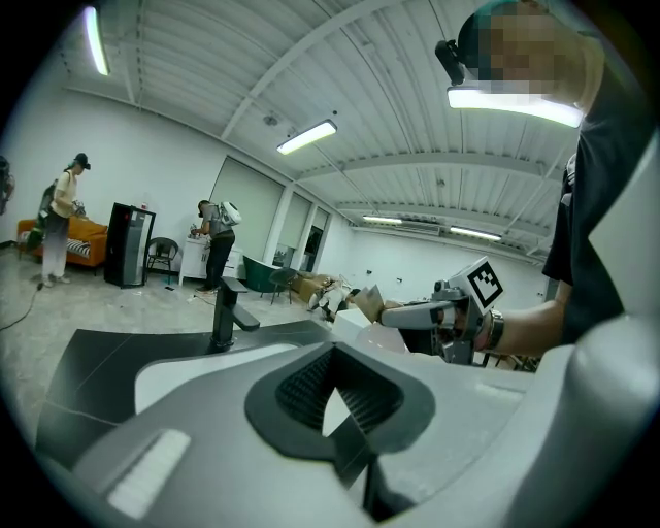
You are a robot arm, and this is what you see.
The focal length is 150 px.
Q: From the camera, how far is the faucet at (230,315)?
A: 0.31 m
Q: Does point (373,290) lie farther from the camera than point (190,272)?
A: no
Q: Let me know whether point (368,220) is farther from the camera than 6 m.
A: no
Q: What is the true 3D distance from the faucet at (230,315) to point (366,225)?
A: 5.03 m
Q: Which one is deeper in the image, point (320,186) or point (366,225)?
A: point (366,225)
